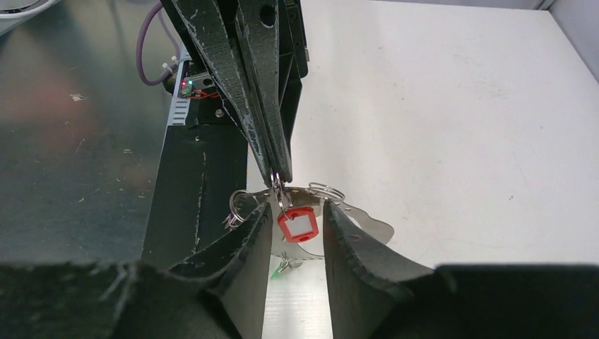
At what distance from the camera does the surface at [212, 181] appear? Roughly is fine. 45 centimeters.
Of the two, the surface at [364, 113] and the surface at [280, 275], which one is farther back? The surface at [364, 113].
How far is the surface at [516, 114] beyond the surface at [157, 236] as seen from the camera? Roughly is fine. 16 centimeters.
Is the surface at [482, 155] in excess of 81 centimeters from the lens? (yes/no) No.
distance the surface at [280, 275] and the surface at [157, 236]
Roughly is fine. 17 centimeters.
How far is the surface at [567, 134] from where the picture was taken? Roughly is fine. 55 centimeters.
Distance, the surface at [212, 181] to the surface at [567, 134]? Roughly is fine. 63 centimeters.
